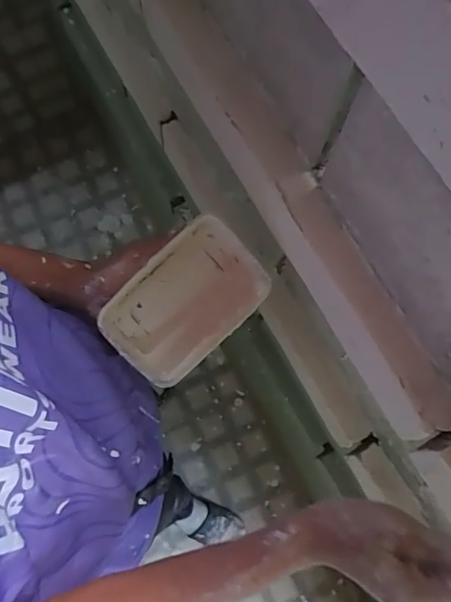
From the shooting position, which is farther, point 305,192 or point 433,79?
point 305,192

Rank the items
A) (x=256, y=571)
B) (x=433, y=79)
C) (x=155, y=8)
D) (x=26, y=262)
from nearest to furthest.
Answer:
(x=433, y=79), (x=256, y=571), (x=26, y=262), (x=155, y=8)

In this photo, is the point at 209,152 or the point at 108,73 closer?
the point at 209,152

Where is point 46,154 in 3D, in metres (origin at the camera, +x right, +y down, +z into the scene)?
(-0.609, -0.494, 1.697)

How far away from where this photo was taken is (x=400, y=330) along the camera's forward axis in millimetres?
484

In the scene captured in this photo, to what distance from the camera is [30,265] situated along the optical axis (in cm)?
51.1

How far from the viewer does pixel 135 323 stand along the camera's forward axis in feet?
1.795

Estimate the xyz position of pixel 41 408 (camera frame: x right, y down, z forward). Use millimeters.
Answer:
(-135, 79, 357)

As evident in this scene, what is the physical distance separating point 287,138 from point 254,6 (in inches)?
4.95

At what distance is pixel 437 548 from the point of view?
1.123ft

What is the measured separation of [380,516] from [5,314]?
0.327 metres

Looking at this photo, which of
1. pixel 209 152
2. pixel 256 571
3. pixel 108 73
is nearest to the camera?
pixel 256 571

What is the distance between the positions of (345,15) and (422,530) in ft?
1.111

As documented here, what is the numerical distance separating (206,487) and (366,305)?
3.587 feet

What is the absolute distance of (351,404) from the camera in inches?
28.49

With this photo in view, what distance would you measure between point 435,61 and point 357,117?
15.1cm

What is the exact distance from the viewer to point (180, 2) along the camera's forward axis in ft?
1.898

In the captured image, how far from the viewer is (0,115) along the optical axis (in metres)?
1.548

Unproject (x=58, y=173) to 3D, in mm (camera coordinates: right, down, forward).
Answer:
(-552, -420, 1650)

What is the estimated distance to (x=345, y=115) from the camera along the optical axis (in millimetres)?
444

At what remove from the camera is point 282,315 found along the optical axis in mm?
772

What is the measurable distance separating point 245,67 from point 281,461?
116.7 cm

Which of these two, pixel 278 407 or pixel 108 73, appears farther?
pixel 278 407
